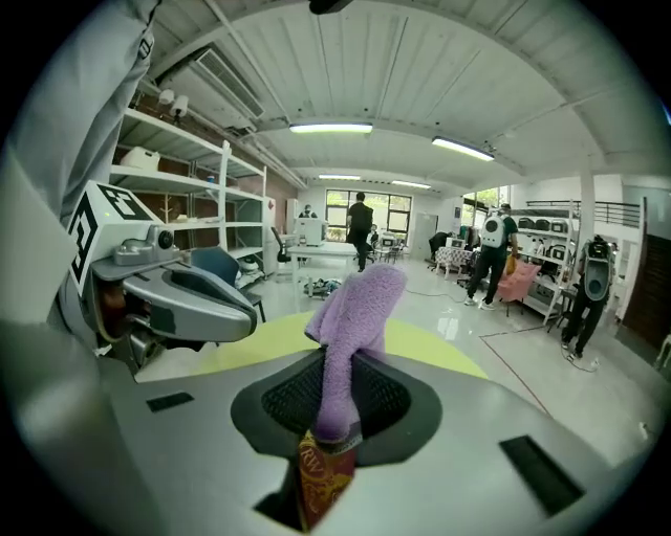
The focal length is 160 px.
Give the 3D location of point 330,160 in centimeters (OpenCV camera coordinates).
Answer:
(-25.5, -308.4, 388.2)

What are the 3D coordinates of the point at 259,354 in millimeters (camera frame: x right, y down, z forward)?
(-180, 187, 306)

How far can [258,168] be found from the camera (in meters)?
3.08

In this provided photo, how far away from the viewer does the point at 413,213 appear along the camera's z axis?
5106mm

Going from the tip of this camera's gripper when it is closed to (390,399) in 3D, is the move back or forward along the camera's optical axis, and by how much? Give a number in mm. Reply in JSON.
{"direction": "back", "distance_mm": 41}

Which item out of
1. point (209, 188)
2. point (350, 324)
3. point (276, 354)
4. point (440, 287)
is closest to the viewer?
point (350, 324)

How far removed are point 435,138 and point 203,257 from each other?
11.272ft

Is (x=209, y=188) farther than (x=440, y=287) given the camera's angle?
No

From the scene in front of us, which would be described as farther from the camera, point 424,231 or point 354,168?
point 424,231

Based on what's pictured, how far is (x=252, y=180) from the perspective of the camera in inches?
95.01

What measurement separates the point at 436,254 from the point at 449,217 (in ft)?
7.45

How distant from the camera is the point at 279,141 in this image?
9.468 feet

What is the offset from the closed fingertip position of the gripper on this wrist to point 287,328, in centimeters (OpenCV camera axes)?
(-13.6, 10.6, 30.2)

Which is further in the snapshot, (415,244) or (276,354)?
(415,244)

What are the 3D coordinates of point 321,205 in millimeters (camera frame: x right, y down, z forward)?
(-625, -2198, 5070)

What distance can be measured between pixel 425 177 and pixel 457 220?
8.091 ft

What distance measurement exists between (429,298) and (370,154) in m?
3.57

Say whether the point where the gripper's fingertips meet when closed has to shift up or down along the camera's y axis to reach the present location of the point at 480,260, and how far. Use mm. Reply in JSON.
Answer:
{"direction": "up", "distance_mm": 237}

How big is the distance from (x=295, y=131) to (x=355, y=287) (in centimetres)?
300.9

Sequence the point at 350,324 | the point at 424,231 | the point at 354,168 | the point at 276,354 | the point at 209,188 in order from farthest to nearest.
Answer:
the point at 424,231, the point at 354,168, the point at 209,188, the point at 276,354, the point at 350,324

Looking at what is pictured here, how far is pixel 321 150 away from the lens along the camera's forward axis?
10.972 ft

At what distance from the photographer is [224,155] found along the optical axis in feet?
4.60

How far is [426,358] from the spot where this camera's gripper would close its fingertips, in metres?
0.34

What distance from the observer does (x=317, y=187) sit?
4.90 m

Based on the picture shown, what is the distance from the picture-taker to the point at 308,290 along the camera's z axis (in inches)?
93.44

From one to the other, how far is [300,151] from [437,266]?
15.767 ft

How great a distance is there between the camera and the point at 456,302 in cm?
240.0
